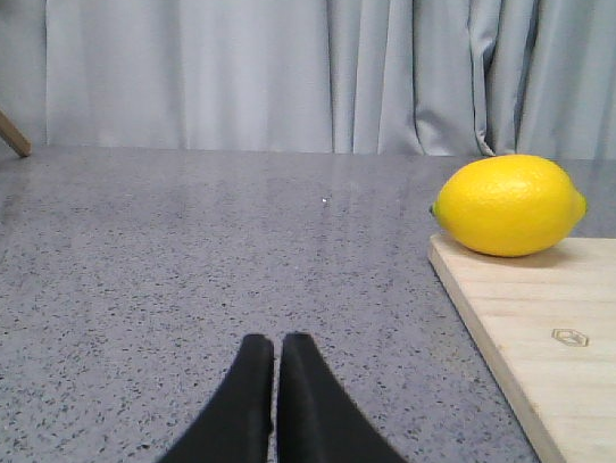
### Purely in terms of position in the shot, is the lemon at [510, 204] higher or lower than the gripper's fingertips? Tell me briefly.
The lemon at [510, 204] is higher in the shot.

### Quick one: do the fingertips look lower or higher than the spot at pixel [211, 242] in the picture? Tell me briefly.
The fingertips are lower in the picture.

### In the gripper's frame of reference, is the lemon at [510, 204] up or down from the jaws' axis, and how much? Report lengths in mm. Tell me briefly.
Move 43 mm down.

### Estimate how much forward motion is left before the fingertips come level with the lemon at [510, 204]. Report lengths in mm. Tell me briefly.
226 mm or so.

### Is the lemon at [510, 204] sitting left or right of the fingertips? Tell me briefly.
Right!

